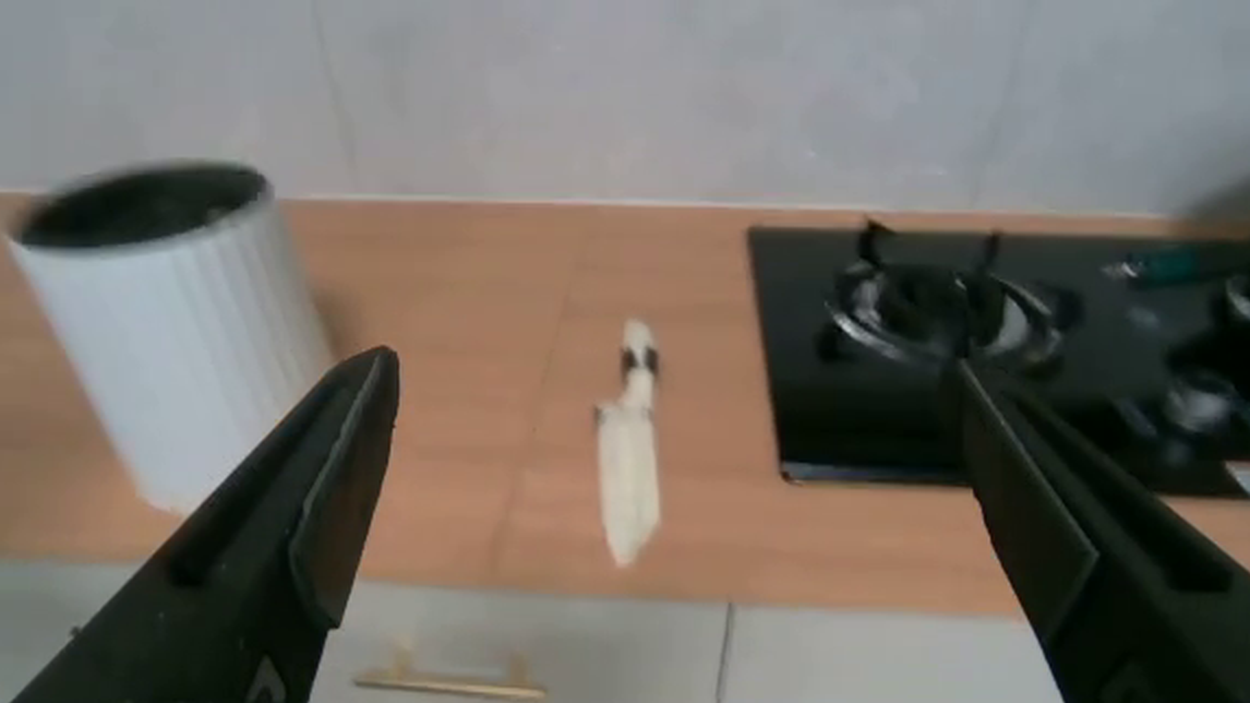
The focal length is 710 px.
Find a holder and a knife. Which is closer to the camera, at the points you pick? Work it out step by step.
Holder: at (175, 317), depth ≈ 39.7 cm
Knife: at (629, 446), depth ≈ 51.8 cm
Compare the depths: 39.7 < 51.8
Closer: holder
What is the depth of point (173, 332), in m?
0.40
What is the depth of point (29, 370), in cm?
63.0
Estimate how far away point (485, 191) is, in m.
0.90
